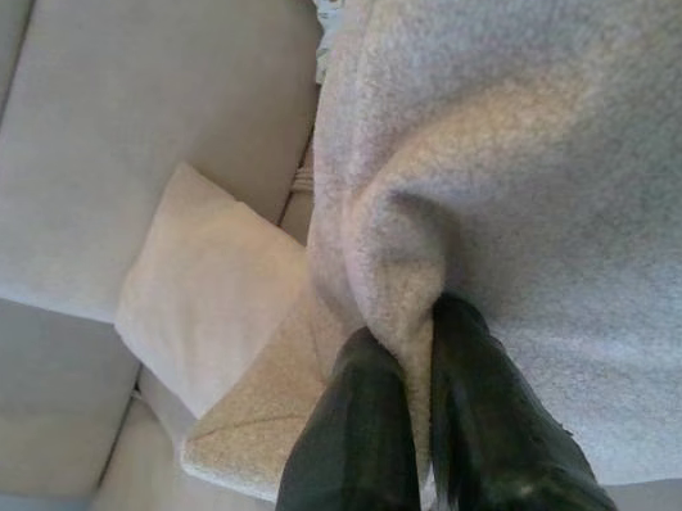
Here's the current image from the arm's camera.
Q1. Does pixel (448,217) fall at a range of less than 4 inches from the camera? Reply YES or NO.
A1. YES

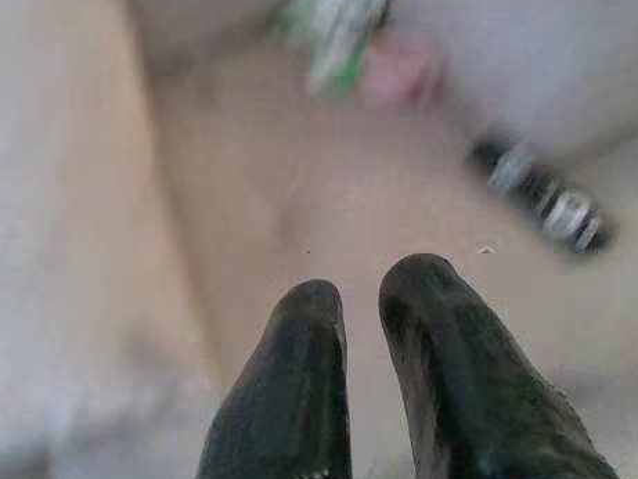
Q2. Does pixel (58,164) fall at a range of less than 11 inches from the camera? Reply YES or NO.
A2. NO

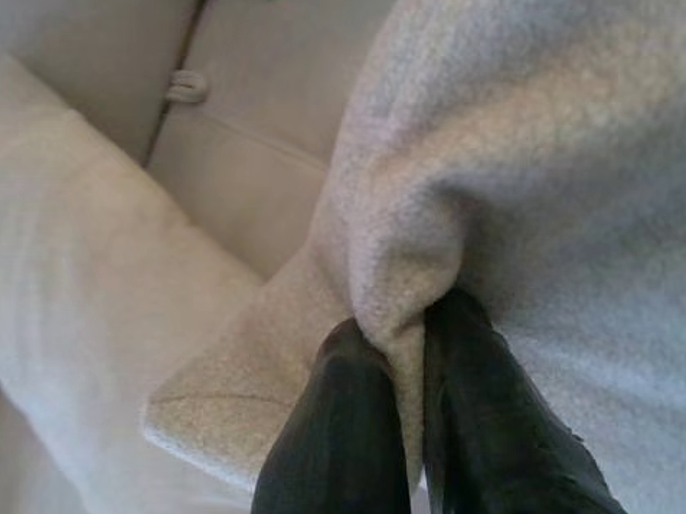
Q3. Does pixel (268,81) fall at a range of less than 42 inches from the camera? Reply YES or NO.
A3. YES

